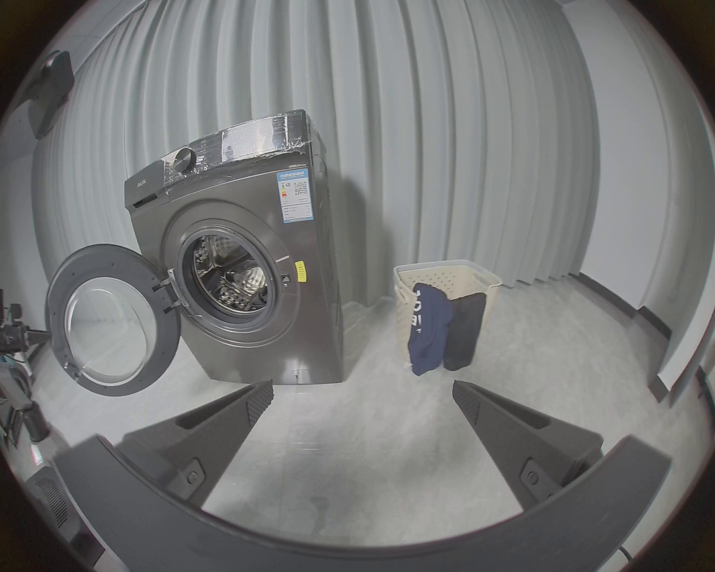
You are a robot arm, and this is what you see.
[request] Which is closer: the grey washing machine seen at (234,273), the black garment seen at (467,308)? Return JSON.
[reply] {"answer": "black garment"}
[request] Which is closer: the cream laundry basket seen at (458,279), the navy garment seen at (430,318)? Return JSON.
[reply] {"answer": "navy garment"}
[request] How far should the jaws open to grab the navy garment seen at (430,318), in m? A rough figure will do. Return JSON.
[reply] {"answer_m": 0.11}
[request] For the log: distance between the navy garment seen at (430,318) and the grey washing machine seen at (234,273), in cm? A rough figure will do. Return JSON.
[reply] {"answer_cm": 81}
